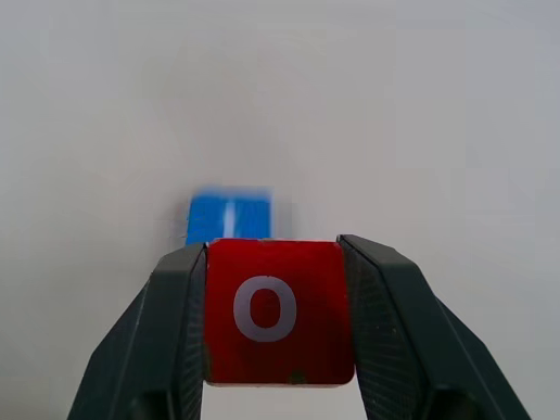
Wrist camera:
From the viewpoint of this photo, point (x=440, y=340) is 6.4 cm away.
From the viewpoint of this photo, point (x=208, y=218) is 16.9 cm away.
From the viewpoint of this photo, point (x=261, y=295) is 9.5 cm away.
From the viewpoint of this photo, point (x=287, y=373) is 8.9 cm away.
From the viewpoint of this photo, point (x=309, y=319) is 9.4 cm away.
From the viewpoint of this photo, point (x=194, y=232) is 16.7 cm away.
